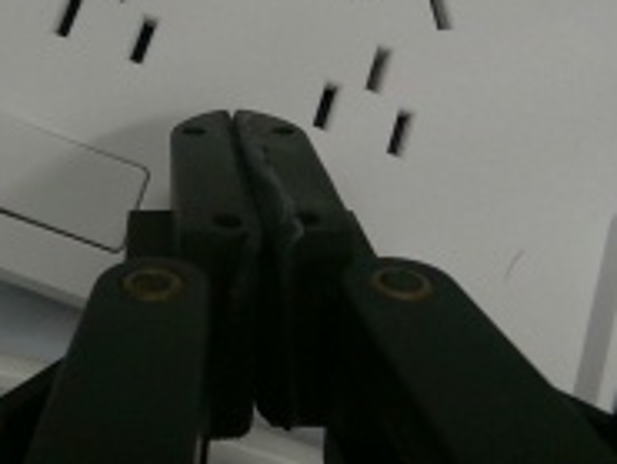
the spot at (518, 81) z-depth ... 12.5 cm.
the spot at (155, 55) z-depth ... 11.0 cm.
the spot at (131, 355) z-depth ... 6.2 cm.
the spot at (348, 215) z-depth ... 8.5 cm.
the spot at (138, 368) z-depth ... 6.1 cm.
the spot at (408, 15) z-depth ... 12.2 cm.
